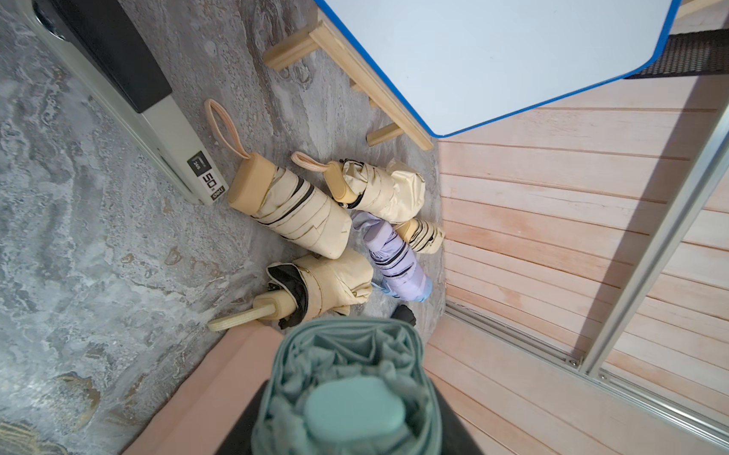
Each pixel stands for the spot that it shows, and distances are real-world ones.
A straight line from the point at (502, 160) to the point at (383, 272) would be 322 mm long.
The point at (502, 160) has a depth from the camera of 582 mm.
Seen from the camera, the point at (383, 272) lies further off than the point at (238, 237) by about 194 mm.
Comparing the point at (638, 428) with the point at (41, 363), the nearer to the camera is the point at (41, 363).
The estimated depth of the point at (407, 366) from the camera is 74 mm.
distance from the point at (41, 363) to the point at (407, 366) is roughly 272 mm
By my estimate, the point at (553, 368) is 785 mm from the camera.
